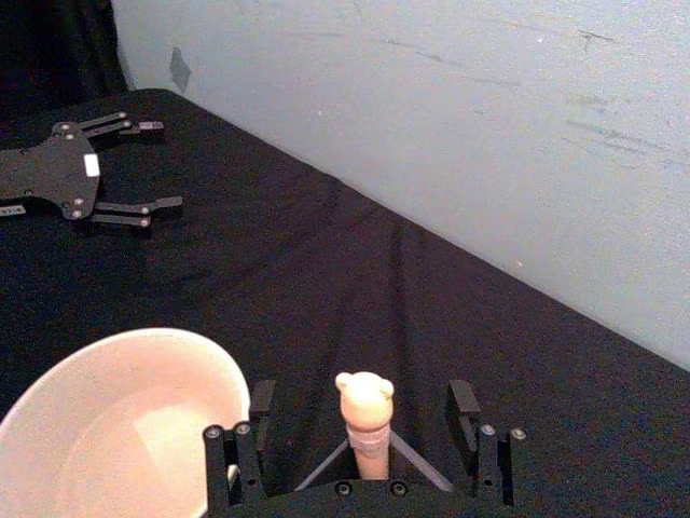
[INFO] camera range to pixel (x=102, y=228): 29.8 cm
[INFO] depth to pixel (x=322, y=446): 29.3 cm
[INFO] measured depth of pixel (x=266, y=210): 49.7 cm
